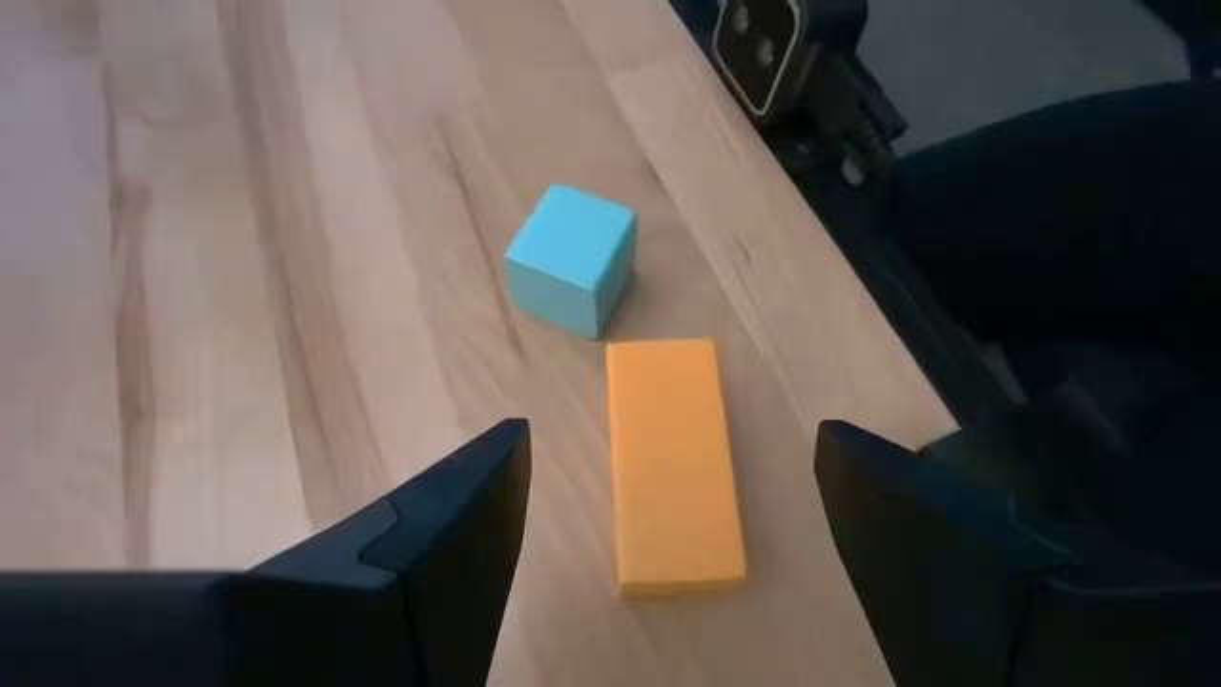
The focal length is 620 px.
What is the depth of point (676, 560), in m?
0.137
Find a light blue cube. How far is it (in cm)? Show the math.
Position in the image: (569, 256)
Opposite edges: (541, 316), (600, 199)
Apparent size = sqrt((600 - 541)^2 + (316 - 199)^2) = 131 px
True size: about 4.0 cm
Distance from the camera = focal length * true size / apparent size = 620 * 4.0 / 131 = 18.9 cm
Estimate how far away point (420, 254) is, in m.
0.209
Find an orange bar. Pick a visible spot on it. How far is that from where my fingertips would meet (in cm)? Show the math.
Where the fingertips would meet: at (672, 457), depth: about 11.0 cm
Orange bar: at (680, 552), depth: about 13.8 cm
Ahead = object depth - fingertip depth = 13.8 - 11.0 = 2.8 cm
Right of the fingertips: about 0.4 cm
Down from the fingertips: about 2.6 cm
Straight-line distance = sqrt(ahead^2 + right^2 + down^2) = sqrt(2.8^2 + 0.4^2 + 2.6^2) = 3.8 cm
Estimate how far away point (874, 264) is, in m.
0.208
